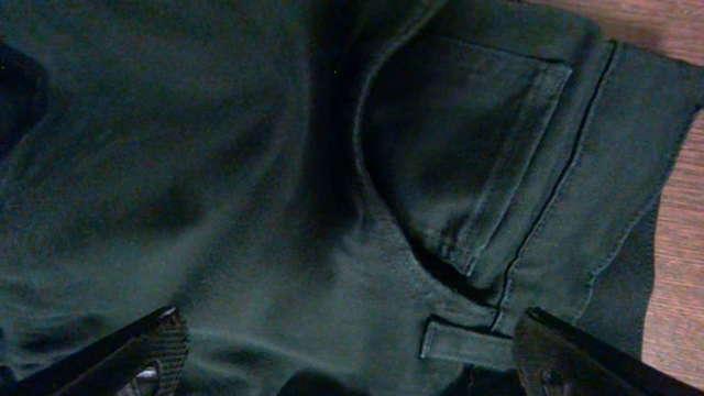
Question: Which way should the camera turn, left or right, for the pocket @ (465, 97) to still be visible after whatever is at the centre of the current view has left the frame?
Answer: right

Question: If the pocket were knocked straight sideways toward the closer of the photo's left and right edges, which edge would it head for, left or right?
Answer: right

